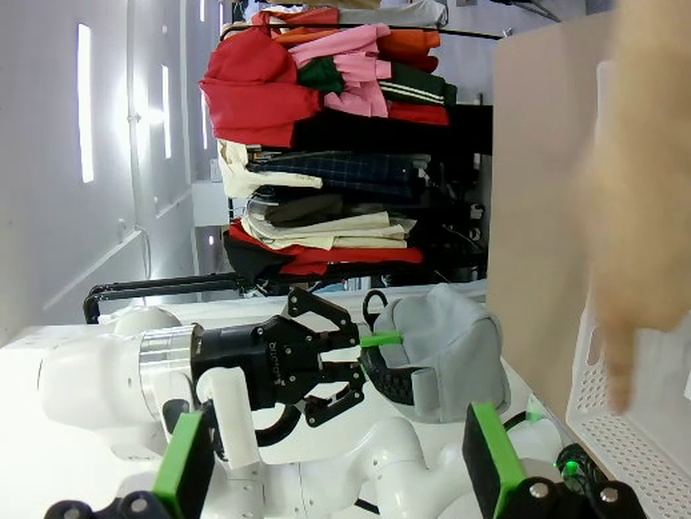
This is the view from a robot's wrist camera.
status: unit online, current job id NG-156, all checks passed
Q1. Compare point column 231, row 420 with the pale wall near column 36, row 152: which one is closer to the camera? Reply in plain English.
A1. Point column 231, row 420, by the look of it.

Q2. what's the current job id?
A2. it's NG-156

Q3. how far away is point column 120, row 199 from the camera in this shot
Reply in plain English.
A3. Approximately 3.39 m.

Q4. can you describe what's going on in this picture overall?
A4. the view is turned sideways and shows a white robot arm with a black gripper next to a soft grey item with black trim. there's a rack full of clothes in red, pink, black and cream behind it, and a white perforated bin off to one side. a blurry hand or arm reaches in close to the camera, and the green-padded jaws at the bottom edge belong to the camera's own gripper.

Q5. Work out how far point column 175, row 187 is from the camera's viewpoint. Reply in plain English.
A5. Roughly 4.93 m from the viewpoint.

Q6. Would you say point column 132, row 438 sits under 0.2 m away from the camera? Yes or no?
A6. No

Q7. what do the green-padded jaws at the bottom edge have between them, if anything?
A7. they don't seem to be gripping anything.

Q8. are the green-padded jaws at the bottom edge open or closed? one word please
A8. open

